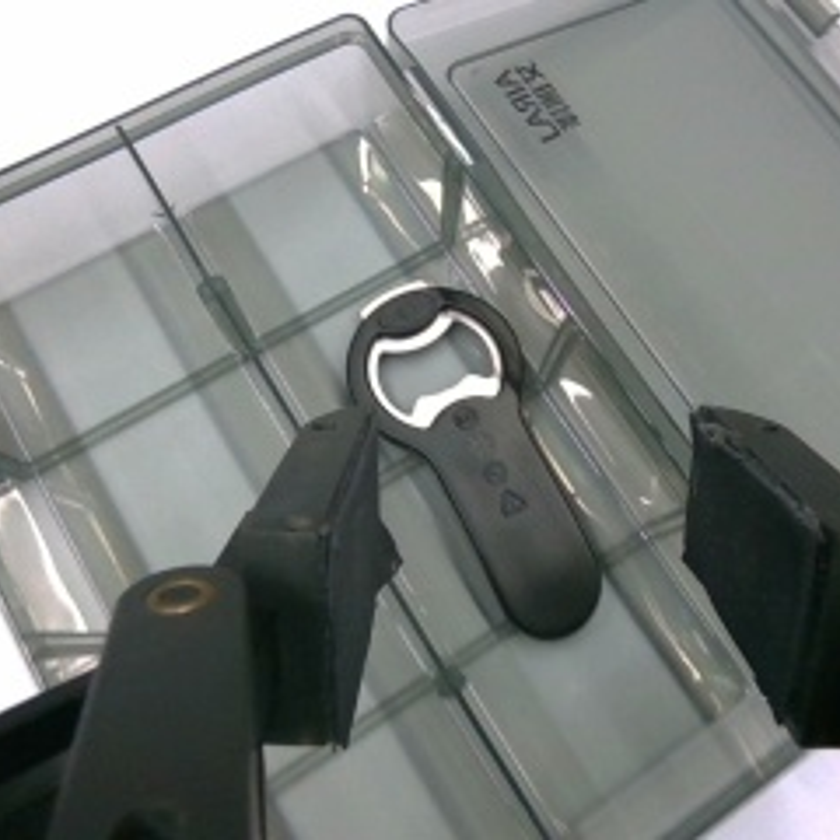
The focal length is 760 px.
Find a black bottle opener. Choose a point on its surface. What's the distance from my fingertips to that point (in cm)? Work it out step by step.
Where the fingertips would meet: pixel (531, 463), depth: about 11.2 cm
Black bottle opener: pixel (463, 428), depth: about 19.2 cm
Forward = object depth - fingertip depth = 19.2 - 11.2 = 8.0 cm
Right of the fingertips: about -1.1 cm
Down from the fingertips: about -0.4 cm
Distance = sqrt(forward^2 + right^2 + down^2) = sqrt(8.0^2 + (-1.1)^2 + (-0.4)^2) = 8.1 cm
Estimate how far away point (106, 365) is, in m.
0.20
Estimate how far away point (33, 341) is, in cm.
19.9
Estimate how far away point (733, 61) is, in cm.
24.3
